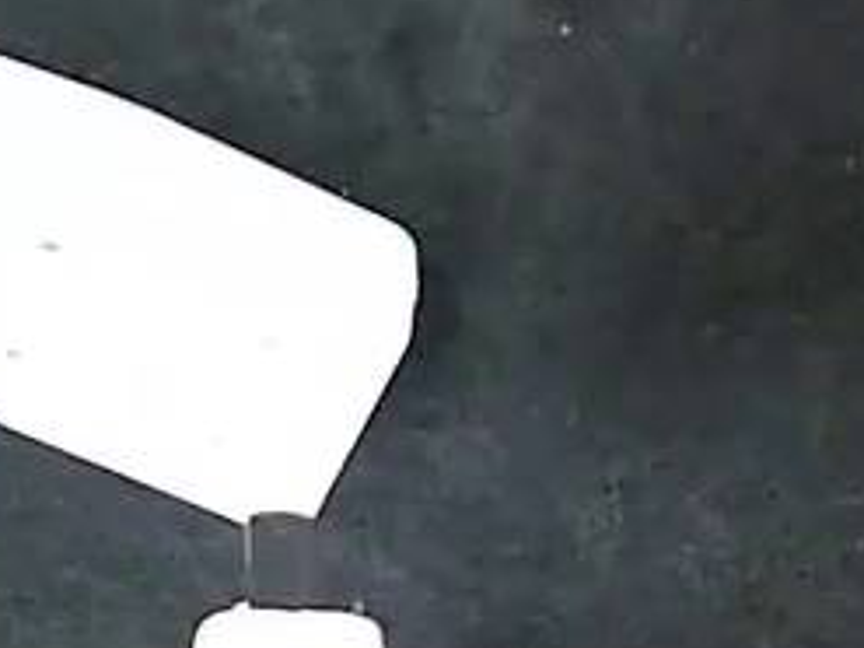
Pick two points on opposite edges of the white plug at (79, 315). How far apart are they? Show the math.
Physical span ≈ 3.2 cm
Edges: (25, 433), (169, 121)
Apparent span = √((169 - 25)² + (433 - 121)²) = 344 px
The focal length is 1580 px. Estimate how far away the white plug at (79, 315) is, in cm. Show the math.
Depth = focal length × physical span / apparent span = 1580 × 3.2 / 344 = 14.7 cm
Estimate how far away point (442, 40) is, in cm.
14.9
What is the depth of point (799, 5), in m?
0.146
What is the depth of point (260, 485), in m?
0.149
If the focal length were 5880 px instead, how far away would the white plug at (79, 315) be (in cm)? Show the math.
Depth = focal length × physical span / apparent span = 5880 × 3.2 / 344 = 54.7 cm
